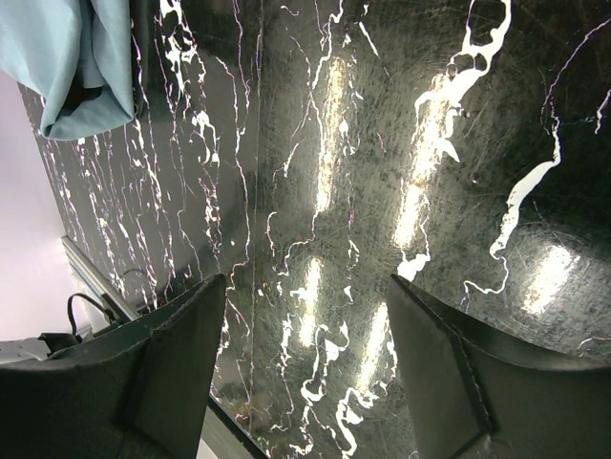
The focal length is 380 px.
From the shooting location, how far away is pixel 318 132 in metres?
0.213

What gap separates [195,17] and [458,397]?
10.65 inches

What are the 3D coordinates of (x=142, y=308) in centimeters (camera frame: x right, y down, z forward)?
(-26.6, 11.9, 59.3)

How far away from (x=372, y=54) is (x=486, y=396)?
0.155m

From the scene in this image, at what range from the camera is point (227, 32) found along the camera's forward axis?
23.3 cm

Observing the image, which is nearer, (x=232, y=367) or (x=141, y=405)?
(x=141, y=405)

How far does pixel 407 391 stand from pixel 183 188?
0.940 feet

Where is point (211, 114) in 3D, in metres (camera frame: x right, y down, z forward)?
(-0.073, -0.088, 0.276)

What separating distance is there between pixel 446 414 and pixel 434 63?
0.135 m

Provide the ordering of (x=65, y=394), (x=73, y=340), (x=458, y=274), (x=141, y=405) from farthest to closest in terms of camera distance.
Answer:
1. (x=73, y=340)
2. (x=458, y=274)
3. (x=141, y=405)
4. (x=65, y=394)

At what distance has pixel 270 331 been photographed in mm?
336

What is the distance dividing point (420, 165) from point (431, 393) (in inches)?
4.40

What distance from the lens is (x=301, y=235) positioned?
258 mm

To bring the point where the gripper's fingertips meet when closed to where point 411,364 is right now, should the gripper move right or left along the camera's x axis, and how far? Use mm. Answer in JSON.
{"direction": "right", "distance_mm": 34}

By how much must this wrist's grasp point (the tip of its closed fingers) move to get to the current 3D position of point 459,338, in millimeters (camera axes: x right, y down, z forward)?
(35, 4, -66)

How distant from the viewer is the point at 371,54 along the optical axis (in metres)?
0.174

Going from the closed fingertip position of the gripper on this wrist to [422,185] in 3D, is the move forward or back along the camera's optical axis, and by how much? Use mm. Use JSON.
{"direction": "forward", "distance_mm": 32}

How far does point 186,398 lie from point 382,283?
0.144 metres

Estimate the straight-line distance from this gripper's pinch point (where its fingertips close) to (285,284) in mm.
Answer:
145

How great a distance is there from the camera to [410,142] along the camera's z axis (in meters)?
0.177

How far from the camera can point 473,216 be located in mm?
169

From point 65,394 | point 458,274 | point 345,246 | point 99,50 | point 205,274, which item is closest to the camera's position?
point 65,394

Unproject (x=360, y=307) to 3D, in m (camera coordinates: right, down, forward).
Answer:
(0.033, 0.048, 0.243)

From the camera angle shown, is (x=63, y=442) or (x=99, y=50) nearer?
(x=63, y=442)

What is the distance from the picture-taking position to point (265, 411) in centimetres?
41.1

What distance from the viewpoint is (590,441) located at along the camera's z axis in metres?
0.047

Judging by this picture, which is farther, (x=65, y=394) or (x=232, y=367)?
(x=232, y=367)
